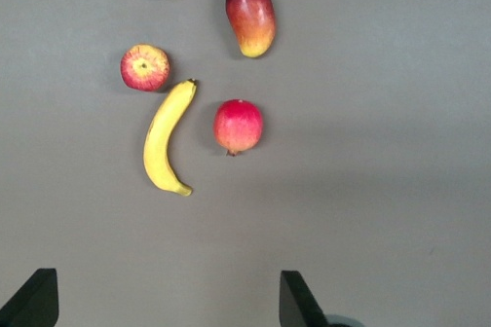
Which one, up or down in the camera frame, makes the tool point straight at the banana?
up
